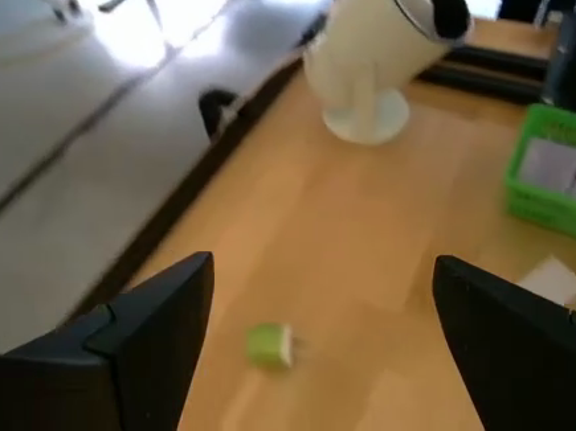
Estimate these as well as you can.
As pictured, are the gripper fingers to the right or the left of the white lamp? Return JSON.
=> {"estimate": "left"}
Estimate from the photo: is the white round stand at pixel column 391, row 105 more than 24 cm from the gripper's fingertips in a straight line? Return JSON.
=> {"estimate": true}
If the gripper moves 18 cm straight forward, do its fingertips overshoot the position level with the white lamp? Return JSON.
=> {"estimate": false}
Should the gripper go up or down in the frame to retreat from the white lamp? Return JSON.
=> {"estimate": "down"}
